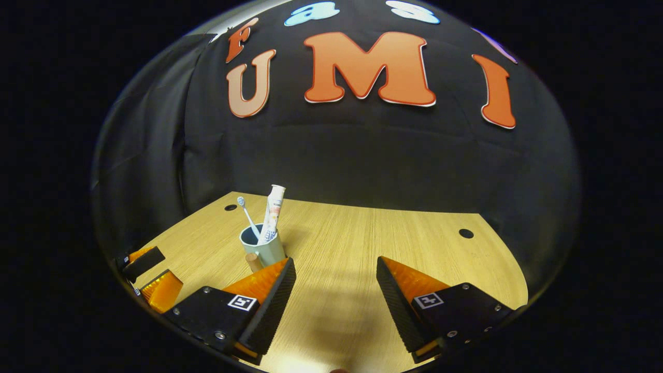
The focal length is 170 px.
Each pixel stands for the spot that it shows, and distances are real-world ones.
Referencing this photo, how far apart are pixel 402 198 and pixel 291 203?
383 mm

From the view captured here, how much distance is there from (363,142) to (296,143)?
19.6cm

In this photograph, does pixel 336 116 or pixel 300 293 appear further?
pixel 336 116

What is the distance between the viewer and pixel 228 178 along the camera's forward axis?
636 millimetres

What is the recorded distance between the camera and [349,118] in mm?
378

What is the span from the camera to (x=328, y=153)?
44.9cm

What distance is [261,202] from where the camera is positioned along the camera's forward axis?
0.604m

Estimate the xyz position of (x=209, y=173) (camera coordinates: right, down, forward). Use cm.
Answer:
(-64.3, -10.1, 67.3)

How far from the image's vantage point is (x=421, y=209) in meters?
0.471

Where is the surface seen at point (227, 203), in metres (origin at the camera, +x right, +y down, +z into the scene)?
(-0.446, 0.061, 0.589)

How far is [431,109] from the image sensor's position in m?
0.307

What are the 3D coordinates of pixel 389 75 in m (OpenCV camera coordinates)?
(0.139, -0.323, 0.293)

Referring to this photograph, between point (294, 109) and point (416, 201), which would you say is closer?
point (294, 109)

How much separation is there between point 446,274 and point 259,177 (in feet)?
2.193

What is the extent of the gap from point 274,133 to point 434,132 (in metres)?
0.452

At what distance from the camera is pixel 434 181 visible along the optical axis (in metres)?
0.403

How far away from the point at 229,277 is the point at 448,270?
484 mm

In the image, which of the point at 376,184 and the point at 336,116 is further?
the point at 376,184

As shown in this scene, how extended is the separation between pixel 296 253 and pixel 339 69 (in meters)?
0.535

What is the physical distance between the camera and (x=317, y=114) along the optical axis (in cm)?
39.5

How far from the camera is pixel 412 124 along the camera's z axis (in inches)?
13.33

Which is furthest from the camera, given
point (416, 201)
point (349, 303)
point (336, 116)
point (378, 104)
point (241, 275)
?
point (416, 201)

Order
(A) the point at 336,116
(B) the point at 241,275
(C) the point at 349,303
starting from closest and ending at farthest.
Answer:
(C) the point at 349,303 → (B) the point at 241,275 → (A) the point at 336,116
